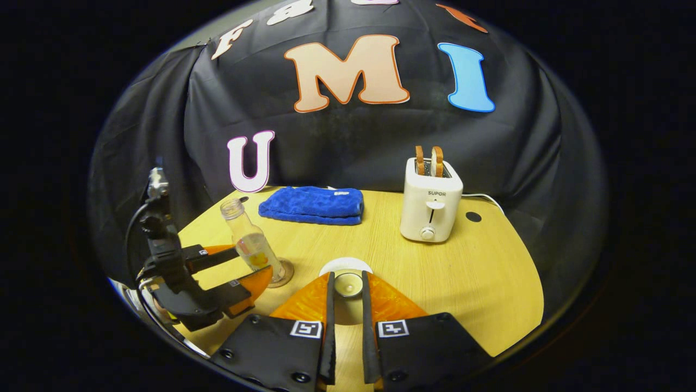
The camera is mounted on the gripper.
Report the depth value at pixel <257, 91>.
approx. 19.8 inches
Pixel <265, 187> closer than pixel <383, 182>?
no
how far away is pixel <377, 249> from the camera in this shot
approx. 15.4 inches
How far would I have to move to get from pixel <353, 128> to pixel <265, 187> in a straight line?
approx. 21.0 inches
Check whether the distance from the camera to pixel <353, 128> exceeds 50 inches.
no
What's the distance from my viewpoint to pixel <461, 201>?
approx. 20.9 inches
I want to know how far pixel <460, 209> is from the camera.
approx. 19.3 inches
